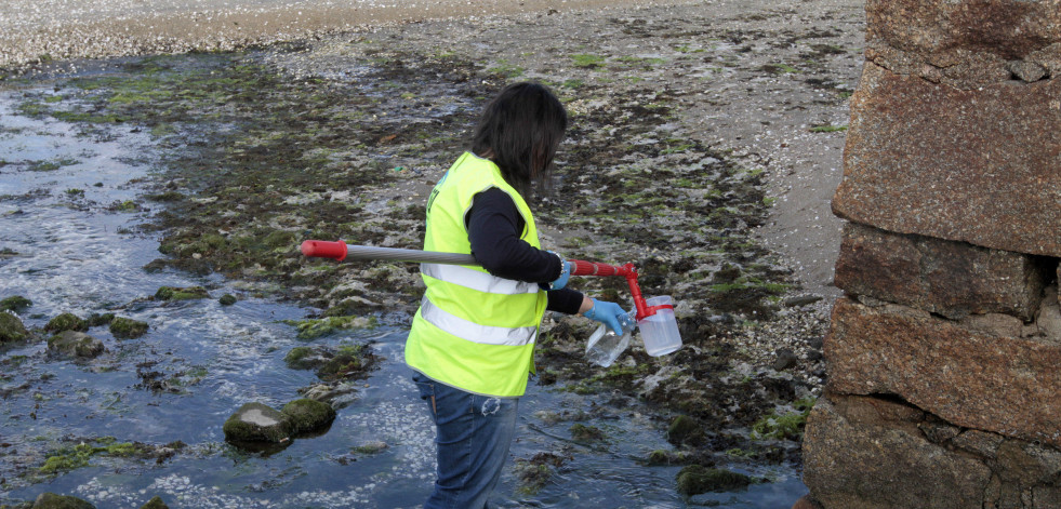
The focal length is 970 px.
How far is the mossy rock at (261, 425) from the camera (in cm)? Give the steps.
Opposite edges: (222, 427), (291, 428)
Actual size ≈ 39.7 cm
Size in pixels = √((291 - 222)² + (428 - 427)²) = 69 px
Depth = focal length × actual size / size in pixels = 970 × 39.7 / 69 = 558.1 cm
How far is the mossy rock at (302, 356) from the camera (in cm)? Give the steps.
Opposite edges: (283, 358), (326, 358)
Actual size ≈ 29.6 cm
Size in pixels = 326 - 283 = 43 px
Depth = focal length × actual size / size in pixels = 970 × 29.6 / 43 = 667.7 cm
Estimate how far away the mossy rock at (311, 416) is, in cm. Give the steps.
Opposite edges: (281, 412), (336, 412)
Actual size ≈ 32.5 cm
Size in pixels = 336 - 281 = 55 px
Depth = focal length × actual size / size in pixels = 970 × 32.5 / 55 = 573.2 cm
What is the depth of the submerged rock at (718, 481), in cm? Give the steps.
Opposite edges: (676, 486), (751, 478)
Actual size ≈ 38.1 cm
Size in pixels = √((751 - 676)² + (486 - 478)²) = 75 px
Depth = focal length × actual size / size in pixels = 970 × 38.1 / 75 = 492.8 cm
